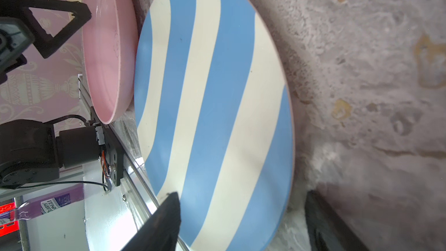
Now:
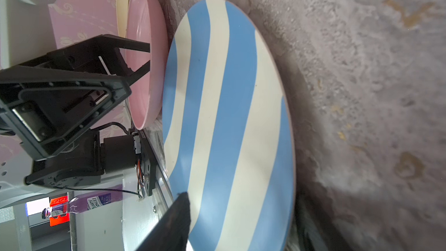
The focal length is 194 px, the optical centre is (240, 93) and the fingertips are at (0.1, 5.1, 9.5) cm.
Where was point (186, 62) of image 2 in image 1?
[164, 41]
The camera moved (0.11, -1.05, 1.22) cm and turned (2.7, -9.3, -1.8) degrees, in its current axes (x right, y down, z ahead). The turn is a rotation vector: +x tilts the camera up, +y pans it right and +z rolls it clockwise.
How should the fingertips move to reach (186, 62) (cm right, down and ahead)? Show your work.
Same point in image 1: (164, 41)
Lens distortion: small, but non-square pixels can throw off triangulation
Estimated depth: about 19.3 cm
Right of the camera: about -5.4 cm
Down from the camera: about -2.8 cm
From the fingertips = (right, down, depth) - fingertips = (-5.4, -2.8, 19.3) - (0.1, 5.1, 9.5) = (-5.5, -7.9, 9.8) cm
Between the fingers? no
